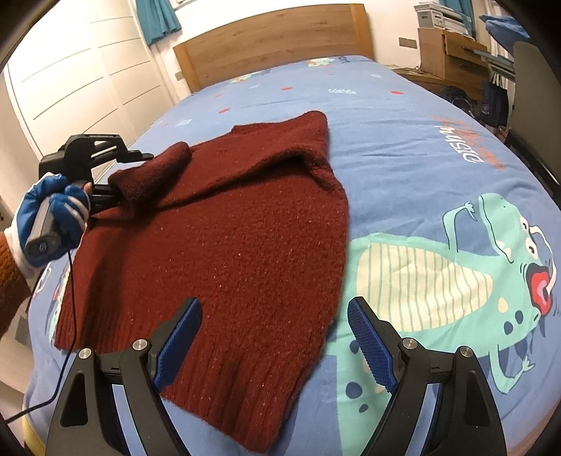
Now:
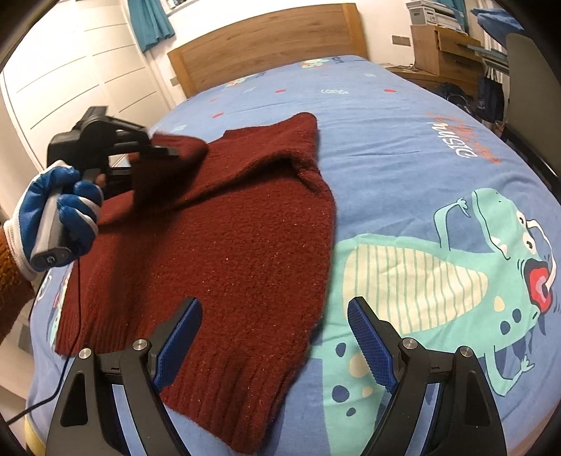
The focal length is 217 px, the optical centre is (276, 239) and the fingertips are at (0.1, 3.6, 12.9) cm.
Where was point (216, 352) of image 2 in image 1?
[228, 349]
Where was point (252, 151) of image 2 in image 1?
[262, 147]
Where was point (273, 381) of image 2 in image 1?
[289, 377]
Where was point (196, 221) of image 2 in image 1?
[205, 215]
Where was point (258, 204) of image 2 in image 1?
[270, 200]
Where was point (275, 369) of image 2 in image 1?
[292, 365]
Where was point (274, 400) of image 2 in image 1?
[290, 397]
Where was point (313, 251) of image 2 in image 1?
[329, 248]
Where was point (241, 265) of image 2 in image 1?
[254, 260]
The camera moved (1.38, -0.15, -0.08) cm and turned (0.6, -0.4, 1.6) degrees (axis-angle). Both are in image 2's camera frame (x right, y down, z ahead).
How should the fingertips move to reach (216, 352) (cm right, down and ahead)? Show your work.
Match in image 1: (228, 349)
Lens distortion: too large to triangulate
Depth ≈ 14.7 cm
Right of the camera ≈ -4.7 cm
Down from the camera ≈ 8.8 cm
Offset = (right, down, depth) − fingertips = (-4.7, 8.8, 14.7) − (0.1, 3.6, 12.9) = (-4.8, 5.2, 1.8) cm
Between the fingers? no
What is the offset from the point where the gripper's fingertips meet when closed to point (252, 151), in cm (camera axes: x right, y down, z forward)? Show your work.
Match in image 1: (262, 147)
Lens distortion: small
With the camera's turn undone = (262, 147) rotated by (-0.6, 0.4, -1.6) degrees = (261, 150)
Disparity in x = 261 − 252 = 9 px, too small to triangulate
Depth ≈ 29.7 cm
Right of the camera ≈ -3.6 cm
Down from the camera ≈ -12.7 cm
Offset = (right, down, depth) − fingertips = (-3.6, -12.7, 29.7) − (0.1, 3.6, 12.9) = (-3.7, -16.3, 16.8) cm
Between the fingers? no
